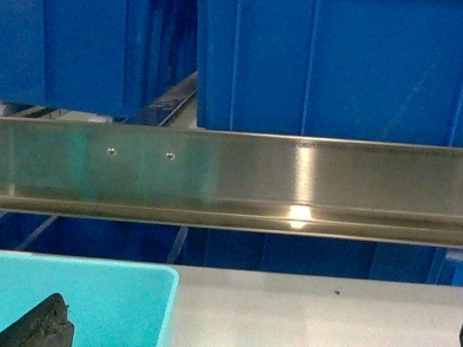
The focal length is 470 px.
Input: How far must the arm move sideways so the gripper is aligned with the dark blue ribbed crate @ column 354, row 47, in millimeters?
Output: Around 101mm to the right.
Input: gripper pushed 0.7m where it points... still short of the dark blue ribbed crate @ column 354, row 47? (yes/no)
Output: No.
